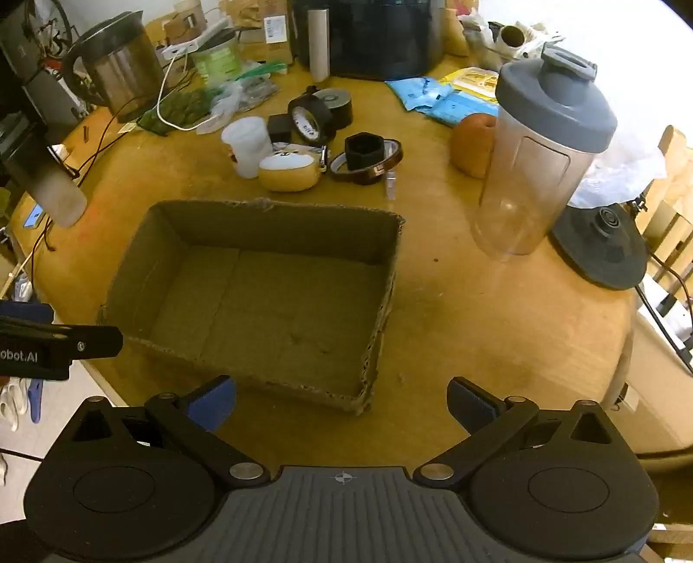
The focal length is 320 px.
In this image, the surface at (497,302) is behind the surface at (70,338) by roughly 15.0 centimetres.
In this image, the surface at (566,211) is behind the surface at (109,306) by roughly 6.3 centimetres.
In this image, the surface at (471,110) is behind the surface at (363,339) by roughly 8.9 centimetres.
